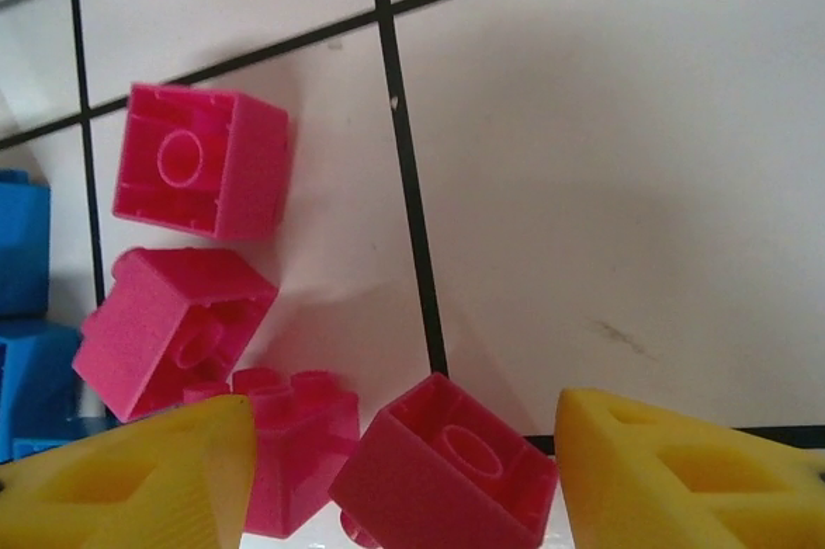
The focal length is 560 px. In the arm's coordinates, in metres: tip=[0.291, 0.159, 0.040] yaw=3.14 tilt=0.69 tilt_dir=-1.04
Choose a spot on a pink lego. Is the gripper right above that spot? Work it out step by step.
Pink lego: pixel (447, 465)
Going straight down, the gripper lands at: (420, 411)
Gap right in the picture ≈ 0.007 m
Gap up in the picture ≈ -0.007 m
Picture right, in the arm's axes = (cos(yaw), sin(yaw)) = (cos(3.14), sin(3.14)) = (-1.000, 0.002)
Picture up, in the arm's axes = (-sin(yaw), cos(yaw)) = (-0.002, -1.000)
Move = gap right × picture right + gap up × picture up = 0.007 × (-1.000, 0.002) + (-0.007) × (-0.002, -1.000) = (-0.007, 0.007) m
New position = tip + move = (0.291, 0.159) + (-0.007, 0.007) = (0.284, 0.166) m
Distance to move = √((-0.007)² + 0.007²) = 0.010 m
Lined up (within 0.02 m)? 0.010 < 0.02, so yes
